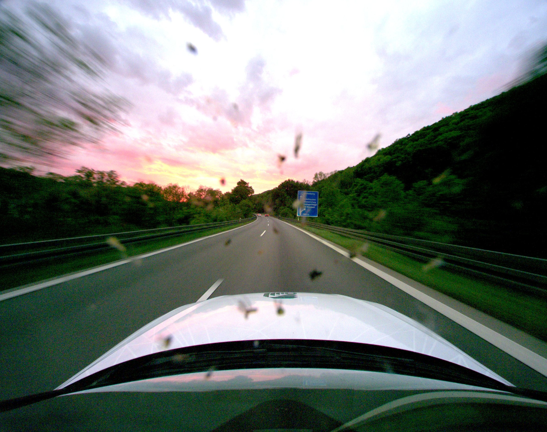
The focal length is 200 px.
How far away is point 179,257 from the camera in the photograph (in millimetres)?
7873

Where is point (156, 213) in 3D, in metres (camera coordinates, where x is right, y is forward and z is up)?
(-12.33, 20.87, 0.14)

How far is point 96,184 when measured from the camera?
70157 millimetres

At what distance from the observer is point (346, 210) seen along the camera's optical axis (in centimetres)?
2824

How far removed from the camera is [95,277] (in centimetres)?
531

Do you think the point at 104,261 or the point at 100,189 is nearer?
the point at 104,261

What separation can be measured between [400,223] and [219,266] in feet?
52.1

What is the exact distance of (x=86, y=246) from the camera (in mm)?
6563

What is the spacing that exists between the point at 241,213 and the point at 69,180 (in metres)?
57.5

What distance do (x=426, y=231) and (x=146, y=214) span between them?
72.5ft

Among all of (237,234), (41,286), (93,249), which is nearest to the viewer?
(41,286)

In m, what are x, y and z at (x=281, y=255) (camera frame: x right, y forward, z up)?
(0.17, 7.93, -1.57)

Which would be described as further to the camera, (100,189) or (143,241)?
(100,189)

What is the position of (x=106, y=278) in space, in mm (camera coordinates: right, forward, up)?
(-4371, 5237, -1606)

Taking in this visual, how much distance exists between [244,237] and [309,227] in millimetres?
9386

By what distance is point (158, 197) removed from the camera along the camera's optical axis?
19.1 meters

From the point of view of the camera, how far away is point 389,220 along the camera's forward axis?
735 inches

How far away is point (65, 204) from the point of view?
184 feet

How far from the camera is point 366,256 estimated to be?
24.7ft

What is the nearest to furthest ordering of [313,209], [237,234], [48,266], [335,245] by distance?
1. [48,266]
2. [335,245]
3. [237,234]
4. [313,209]

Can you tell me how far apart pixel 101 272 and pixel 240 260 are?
12.9 feet

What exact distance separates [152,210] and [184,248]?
11614 millimetres
